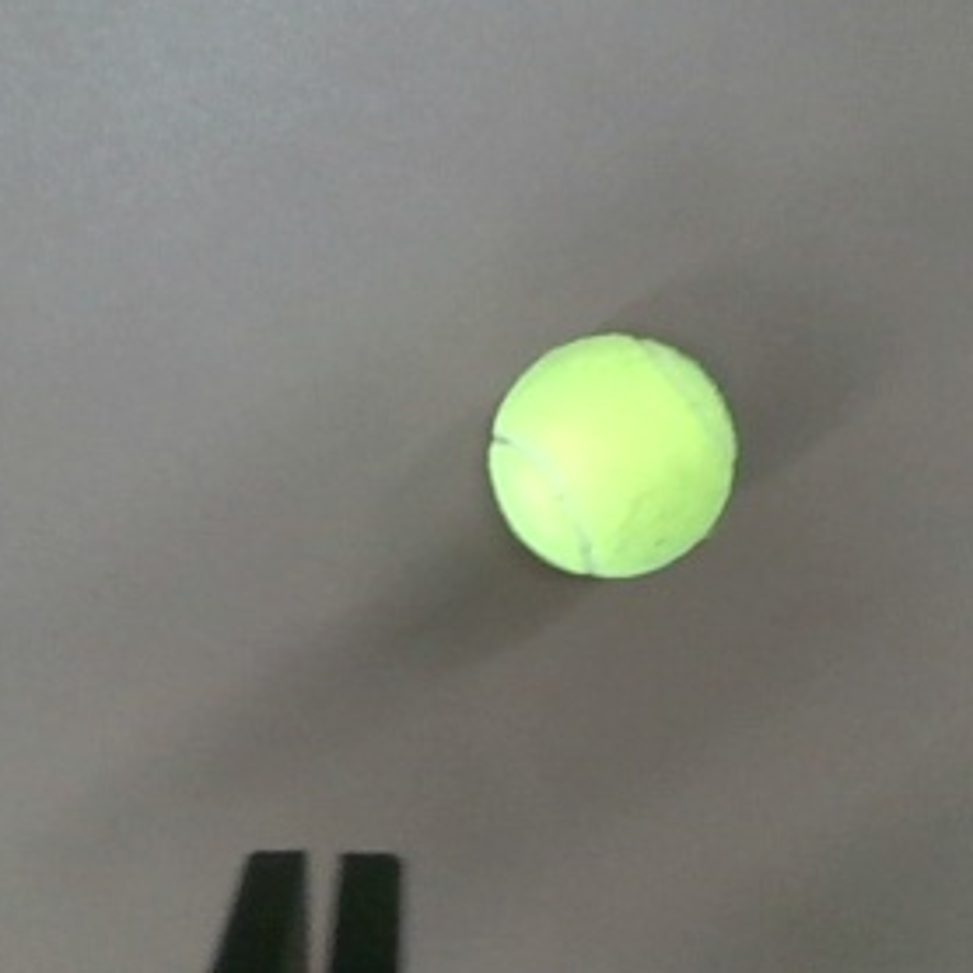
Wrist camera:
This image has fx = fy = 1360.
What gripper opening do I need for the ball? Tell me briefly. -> Maybe 2.6 inches.
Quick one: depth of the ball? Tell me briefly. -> Estimated at 13.8 inches.
